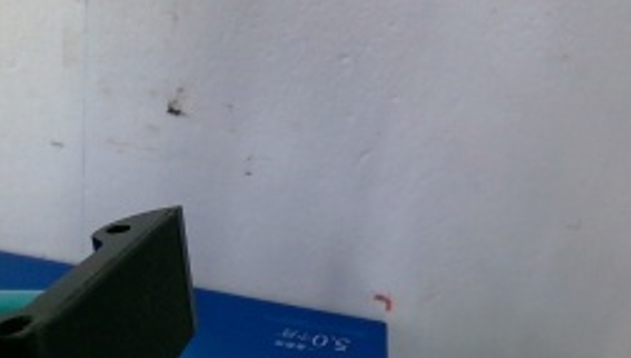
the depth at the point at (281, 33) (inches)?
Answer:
About 9.7 in from the camera.
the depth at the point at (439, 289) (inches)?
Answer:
About 10.6 in from the camera.
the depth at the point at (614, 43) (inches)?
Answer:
About 9.0 in from the camera.
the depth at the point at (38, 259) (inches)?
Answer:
About 11.3 in from the camera.
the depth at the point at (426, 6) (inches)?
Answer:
About 9.3 in from the camera.
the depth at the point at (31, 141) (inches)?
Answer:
About 10.7 in from the camera.
